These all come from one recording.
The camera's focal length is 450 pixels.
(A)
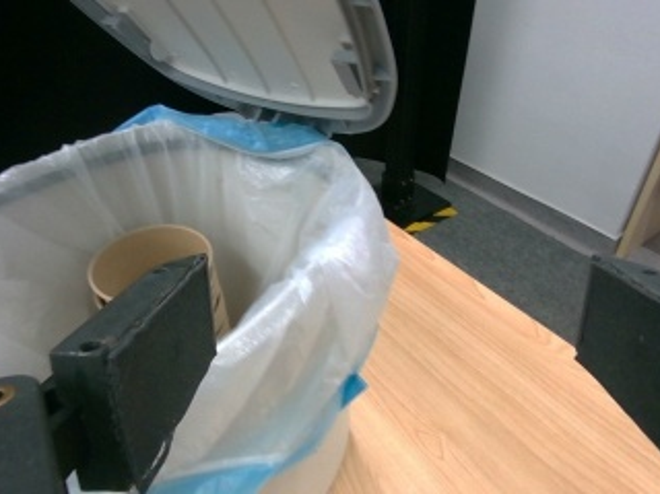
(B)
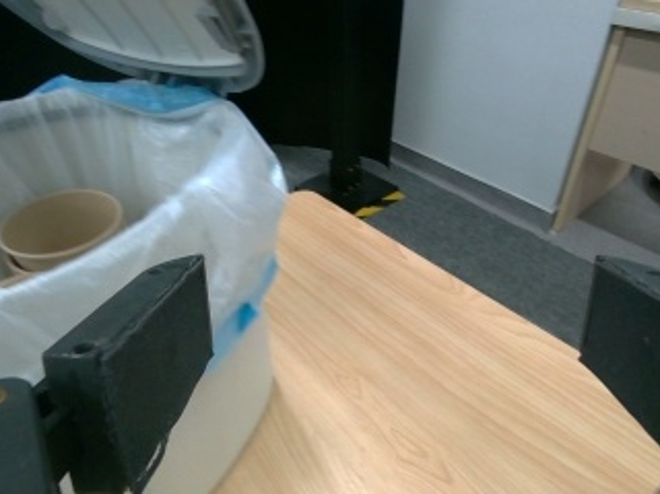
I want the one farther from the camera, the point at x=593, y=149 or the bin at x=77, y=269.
the point at x=593, y=149
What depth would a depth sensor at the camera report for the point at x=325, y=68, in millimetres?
1587 mm
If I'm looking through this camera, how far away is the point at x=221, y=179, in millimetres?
216 mm
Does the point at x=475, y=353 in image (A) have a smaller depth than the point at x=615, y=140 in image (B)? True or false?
true
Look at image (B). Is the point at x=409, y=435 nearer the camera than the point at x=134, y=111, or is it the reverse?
the point at x=134, y=111
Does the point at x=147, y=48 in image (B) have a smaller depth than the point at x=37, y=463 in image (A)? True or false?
false
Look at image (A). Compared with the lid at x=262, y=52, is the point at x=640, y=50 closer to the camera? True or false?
false
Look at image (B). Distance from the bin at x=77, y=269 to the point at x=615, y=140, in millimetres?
1487 mm
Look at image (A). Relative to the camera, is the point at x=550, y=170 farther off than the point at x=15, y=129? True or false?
true
